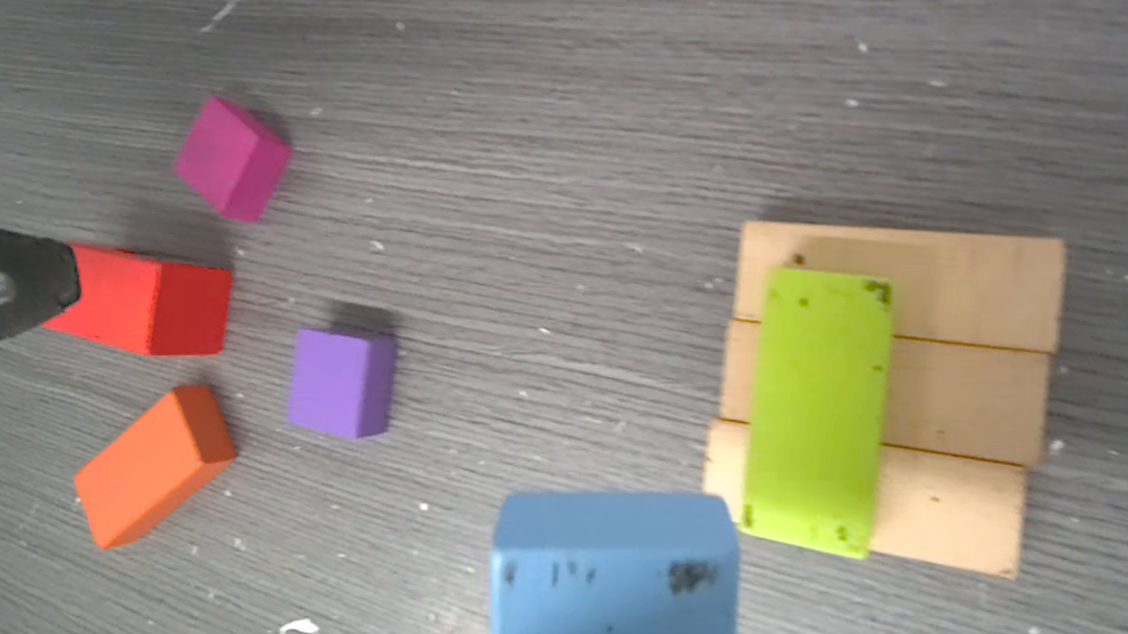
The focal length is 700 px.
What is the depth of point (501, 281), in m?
0.223
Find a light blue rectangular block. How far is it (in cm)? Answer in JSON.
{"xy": [610, 580], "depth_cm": 7.9}
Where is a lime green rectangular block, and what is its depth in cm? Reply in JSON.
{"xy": [817, 416], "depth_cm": 16.2}
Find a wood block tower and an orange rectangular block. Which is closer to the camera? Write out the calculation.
Wood block tower: pixel (932, 395), depth ≈ 16.8 cm
Orange rectangular block: pixel (156, 465), depth ≈ 24.7 cm
Comparison: 16.8 < 24.7
Closer: wood block tower
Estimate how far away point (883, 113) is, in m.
0.188
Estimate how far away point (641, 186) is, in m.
0.209
